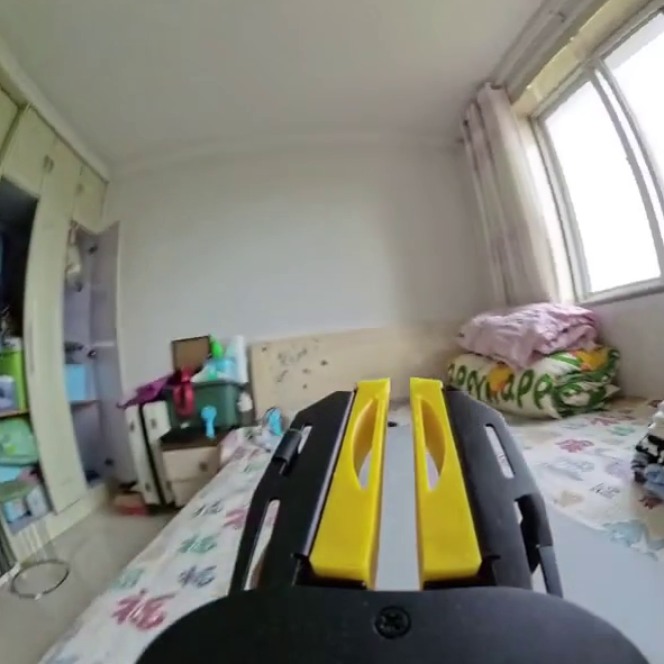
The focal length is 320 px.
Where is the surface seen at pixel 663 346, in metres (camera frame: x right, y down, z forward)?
(2.193, 0.008, 1.360)

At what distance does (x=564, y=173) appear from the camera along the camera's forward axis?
8.267 feet

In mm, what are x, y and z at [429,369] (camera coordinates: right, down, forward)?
(1059, 393, 3323)

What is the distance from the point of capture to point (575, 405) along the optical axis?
1689 millimetres

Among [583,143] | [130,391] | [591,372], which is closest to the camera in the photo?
[591,372]

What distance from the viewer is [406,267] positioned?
3668 mm

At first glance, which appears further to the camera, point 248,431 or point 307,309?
point 307,309

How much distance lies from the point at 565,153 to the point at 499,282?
1.64 metres

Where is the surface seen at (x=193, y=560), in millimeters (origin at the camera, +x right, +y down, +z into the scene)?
(-483, 691, 811)

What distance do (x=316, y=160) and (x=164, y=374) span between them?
10.511ft

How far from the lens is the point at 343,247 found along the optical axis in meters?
3.71

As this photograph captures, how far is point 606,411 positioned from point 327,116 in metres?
4.47

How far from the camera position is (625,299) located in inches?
65.80

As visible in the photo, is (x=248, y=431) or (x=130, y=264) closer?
(x=248, y=431)

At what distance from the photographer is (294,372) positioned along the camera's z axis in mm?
3379

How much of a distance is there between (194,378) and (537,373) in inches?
118.58

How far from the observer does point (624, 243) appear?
193.4cm

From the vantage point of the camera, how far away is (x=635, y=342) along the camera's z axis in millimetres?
1602

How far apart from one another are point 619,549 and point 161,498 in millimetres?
3445

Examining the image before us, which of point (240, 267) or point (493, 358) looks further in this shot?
point (240, 267)

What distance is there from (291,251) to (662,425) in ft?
11.97

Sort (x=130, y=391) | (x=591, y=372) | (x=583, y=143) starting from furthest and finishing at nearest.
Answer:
(x=130, y=391)
(x=583, y=143)
(x=591, y=372)

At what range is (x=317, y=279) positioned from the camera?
3634 mm
